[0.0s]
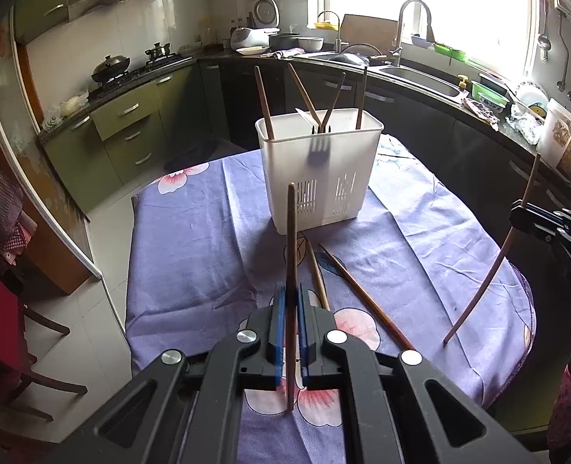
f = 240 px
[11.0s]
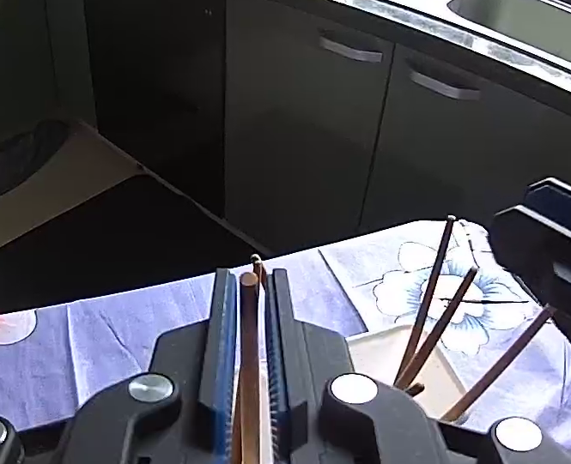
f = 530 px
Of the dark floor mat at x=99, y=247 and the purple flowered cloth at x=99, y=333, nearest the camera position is the purple flowered cloth.
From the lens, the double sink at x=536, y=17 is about 100.7 centimetres away.
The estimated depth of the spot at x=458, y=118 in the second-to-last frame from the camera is 57.0 centimetres.
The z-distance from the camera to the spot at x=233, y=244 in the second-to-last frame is 34.5 centimetres.
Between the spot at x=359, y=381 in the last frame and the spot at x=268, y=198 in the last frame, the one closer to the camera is the spot at x=359, y=381 in the last frame.
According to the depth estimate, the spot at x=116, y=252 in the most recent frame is 144.5 centimetres from the camera.
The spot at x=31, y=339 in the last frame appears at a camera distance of 41.6 centimetres.
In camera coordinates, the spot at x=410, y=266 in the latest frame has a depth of 51.9 centimetres.
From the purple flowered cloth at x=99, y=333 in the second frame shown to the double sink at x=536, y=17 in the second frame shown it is 107.3 centimetres.
